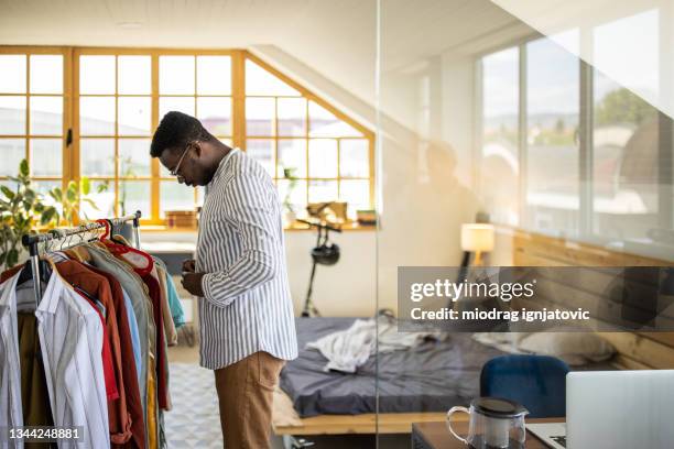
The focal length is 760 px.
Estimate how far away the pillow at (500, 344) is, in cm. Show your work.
Endpoints: (472, 335), (527, 334)
Actual size ≈ 18.3 cm
Apparent size = √((527 − 472)² + (335 − 334)²) = 55 px
Distance = focal length × actual size / apparent size = 760 × 18.3 / 55 = 252.9 cm
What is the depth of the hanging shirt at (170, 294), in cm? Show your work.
Endpoints: (156, 255), (179, 328)
Actual size ≈ 26.1 cm
Apparent size = √((179 − 156)² + (328 − 255)²) = 77 px
Distance = focal length × actual size / apparent size = 760 × 26.1 / 77 = 257.6 cm
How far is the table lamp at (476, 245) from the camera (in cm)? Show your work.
Endpoints: (478, 223), (478, 266)
Actual size ≈ 14.3 cm
Apparent size = 266 − 223 = 43 px
Distance = focal length × actual size / apparent size = 760 × 14.3 / 43 = 252.7 cm
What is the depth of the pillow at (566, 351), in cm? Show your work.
Endpoints: (518, 348), (614, 348)
Actual size ≈ 31.6 cm
Apparent size = 614 − 518 = 96 px
Distance = focal length × actual size / apparent size = 760 × 31.6 / 96 = 250.2 cm
